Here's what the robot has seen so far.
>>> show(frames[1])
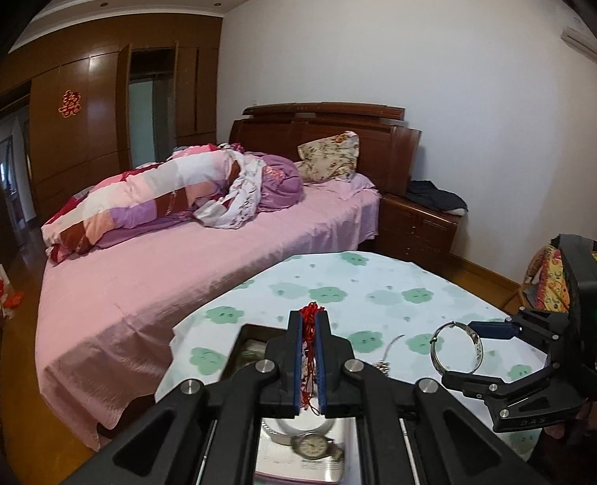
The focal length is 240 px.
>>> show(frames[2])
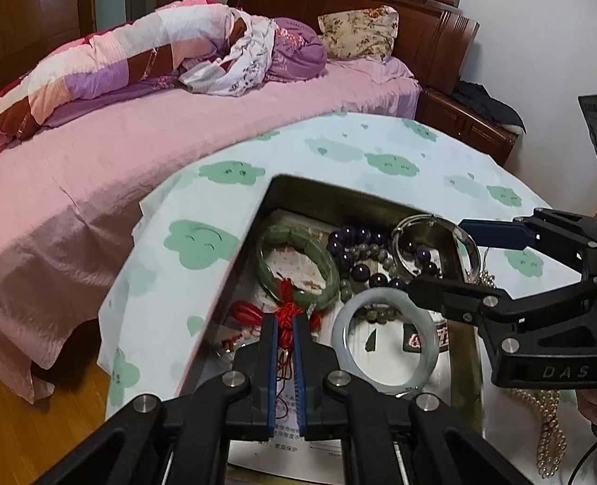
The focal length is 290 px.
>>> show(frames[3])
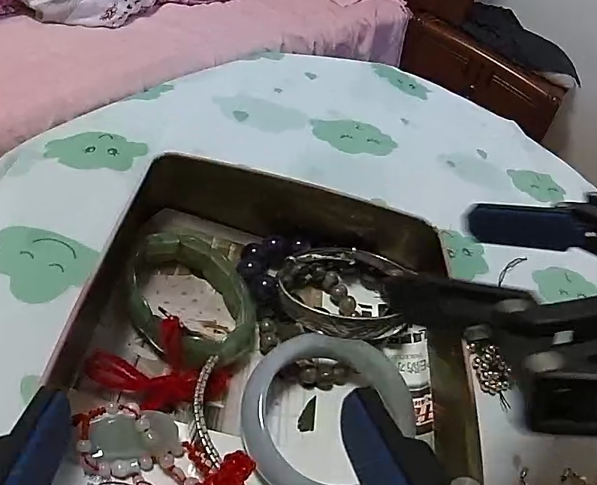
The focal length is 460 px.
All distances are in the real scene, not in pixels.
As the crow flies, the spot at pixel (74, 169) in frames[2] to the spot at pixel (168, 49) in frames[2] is 53 cm.
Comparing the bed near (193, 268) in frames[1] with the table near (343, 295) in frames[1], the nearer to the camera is the table.
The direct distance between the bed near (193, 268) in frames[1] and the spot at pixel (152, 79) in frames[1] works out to 367 cm.
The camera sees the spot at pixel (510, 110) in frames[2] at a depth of 111 cm.
